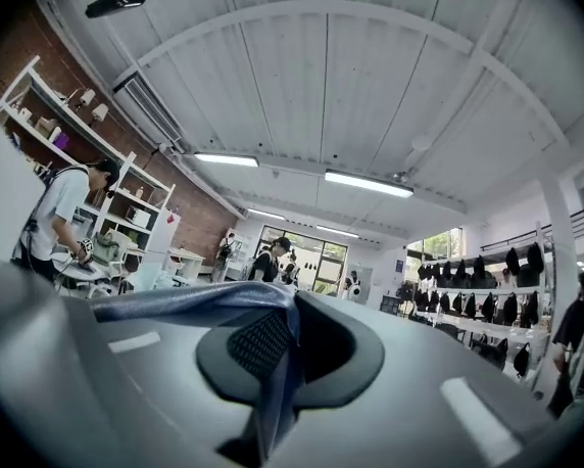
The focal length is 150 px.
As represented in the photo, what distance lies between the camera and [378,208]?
3.26m

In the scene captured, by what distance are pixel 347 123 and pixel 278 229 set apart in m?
5.10

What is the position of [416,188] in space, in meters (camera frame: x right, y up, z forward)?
(2.091, 0.731, 2.107)

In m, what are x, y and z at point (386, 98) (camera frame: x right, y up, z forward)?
(0.935, 1.326, 1.051)

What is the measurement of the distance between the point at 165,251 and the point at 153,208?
104.7cm

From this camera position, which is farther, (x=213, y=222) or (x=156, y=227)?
(x=213, y=222)

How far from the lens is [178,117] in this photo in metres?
1.91

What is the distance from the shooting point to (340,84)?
3.545ft

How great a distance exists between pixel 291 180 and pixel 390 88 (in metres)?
2.47

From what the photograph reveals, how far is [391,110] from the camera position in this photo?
1154mm

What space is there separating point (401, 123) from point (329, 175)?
1101 mm

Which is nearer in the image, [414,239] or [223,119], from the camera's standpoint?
[223,119]

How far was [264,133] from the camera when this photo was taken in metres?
2.05

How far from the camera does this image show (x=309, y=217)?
4.45 m

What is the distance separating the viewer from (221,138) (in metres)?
2.35

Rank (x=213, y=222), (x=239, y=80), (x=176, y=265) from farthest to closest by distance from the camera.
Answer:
(x=213, y=222)
(x=176, y=265)
(x=239, y=80)

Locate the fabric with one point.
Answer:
(273, 372)

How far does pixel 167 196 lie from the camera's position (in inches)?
101.37
